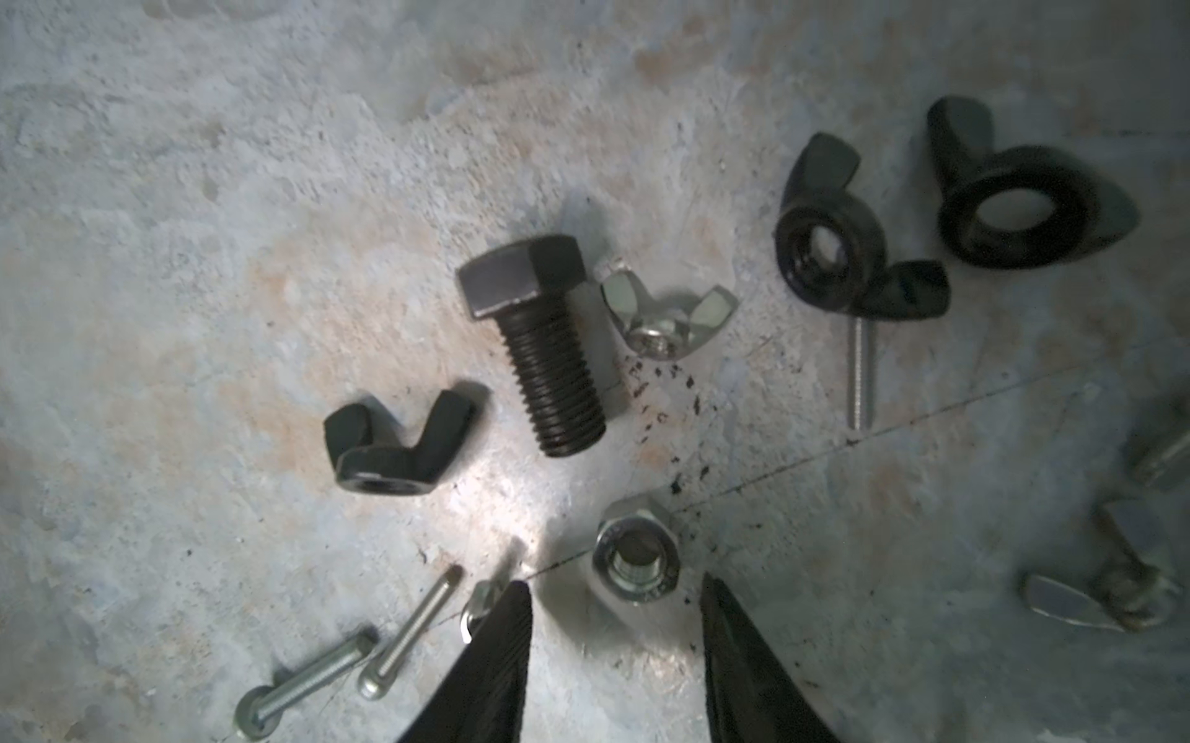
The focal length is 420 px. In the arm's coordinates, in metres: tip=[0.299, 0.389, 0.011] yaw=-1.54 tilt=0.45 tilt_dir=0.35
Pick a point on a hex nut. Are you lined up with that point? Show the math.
Hex nut: at (634, 555)
Going straight down, the gripper lands at: (604, 596)
Offset right in the picture ≈ 0.006 m
Offset up in the picture ≈ 0.012 m
Picture right, in the arm's axes = (cos(yaw), sin(yaw)) = (cos(-1.54), sin(-1.54)) = (0.031, -1.000)
Picture up, in the arm's axes = (-sin(yaw), cos(yaw)) = (1.000, 0.031)
Move = offset right * picture right + offset up * picture up = 0.006 * (0.031, -1.000) + 0.012 * (1.000, 0.031) = (0.012, -0.006) m
New position = tip + move = (0.299, 0.389) + (0.012, -0.006) = (0.311, 0.383) m
Length of the move = sqrt(0.012^2 + (-0.006)^2) = 0.013 m
Lined up (within 0.02 m)? 0.013 < 0.02, so yes
